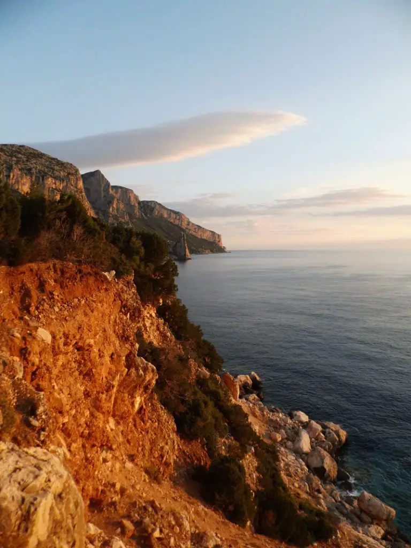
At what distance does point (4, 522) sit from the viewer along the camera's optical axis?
589cm

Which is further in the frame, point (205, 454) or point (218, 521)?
point (205, 454)

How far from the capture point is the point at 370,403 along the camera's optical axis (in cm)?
3253

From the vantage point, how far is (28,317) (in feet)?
38.6

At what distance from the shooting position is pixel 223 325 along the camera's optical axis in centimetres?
5803

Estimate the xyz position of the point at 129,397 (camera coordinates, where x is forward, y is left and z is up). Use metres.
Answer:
(15.20, 3.68, -6.00)

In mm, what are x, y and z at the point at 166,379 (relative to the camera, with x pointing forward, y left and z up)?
(19109, 2404, -6460)

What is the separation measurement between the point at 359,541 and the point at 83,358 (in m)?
17.8

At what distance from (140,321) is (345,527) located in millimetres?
16785

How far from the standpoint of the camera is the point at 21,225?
16.1 metres

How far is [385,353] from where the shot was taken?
4381cm

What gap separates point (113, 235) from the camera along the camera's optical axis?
79.0ft

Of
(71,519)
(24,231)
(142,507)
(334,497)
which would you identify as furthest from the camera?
(334,497)

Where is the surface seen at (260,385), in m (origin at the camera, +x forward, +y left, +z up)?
(37.06, -6.57, -13.16)

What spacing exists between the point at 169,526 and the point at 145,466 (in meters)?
2.98

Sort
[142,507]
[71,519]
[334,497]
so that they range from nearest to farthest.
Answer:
[71,519] < [142,507] < [334,497]

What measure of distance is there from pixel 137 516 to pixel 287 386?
29102 mm

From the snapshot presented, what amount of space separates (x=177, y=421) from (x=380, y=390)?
88.9 ft

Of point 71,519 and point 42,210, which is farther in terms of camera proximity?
point 42,210

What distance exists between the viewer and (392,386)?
35156 millimetres

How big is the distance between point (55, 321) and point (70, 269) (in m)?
3.39

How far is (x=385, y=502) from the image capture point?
70.1 feet

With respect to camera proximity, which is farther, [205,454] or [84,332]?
[205,454]
